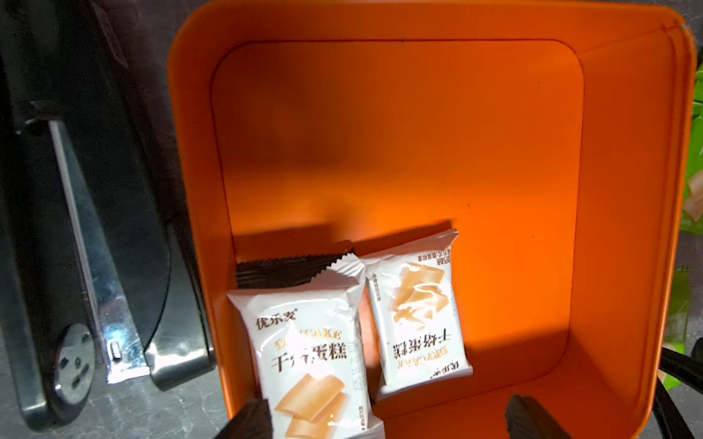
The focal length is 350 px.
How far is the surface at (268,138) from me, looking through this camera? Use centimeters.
16 cm

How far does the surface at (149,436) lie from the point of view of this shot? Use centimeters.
18 cm

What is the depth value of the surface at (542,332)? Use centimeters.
20 cm

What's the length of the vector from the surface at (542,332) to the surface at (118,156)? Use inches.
9 in

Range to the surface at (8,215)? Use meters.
0.12 m

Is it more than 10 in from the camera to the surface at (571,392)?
Nope

